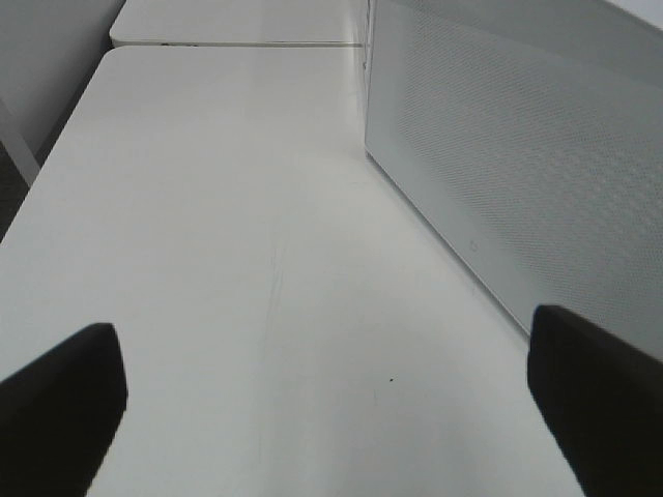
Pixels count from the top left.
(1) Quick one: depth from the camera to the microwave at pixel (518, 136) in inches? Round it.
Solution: 13
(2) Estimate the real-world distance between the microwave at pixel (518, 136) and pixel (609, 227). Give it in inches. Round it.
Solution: 3
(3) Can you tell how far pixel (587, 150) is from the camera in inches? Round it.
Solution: 11
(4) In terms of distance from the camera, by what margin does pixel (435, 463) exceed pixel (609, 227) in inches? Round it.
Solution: 2
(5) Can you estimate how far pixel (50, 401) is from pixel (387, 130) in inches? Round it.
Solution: 16
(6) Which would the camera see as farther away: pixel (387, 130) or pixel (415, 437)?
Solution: pixel (387, 130)
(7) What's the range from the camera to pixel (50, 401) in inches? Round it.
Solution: 4
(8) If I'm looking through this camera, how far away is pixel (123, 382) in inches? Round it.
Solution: 5
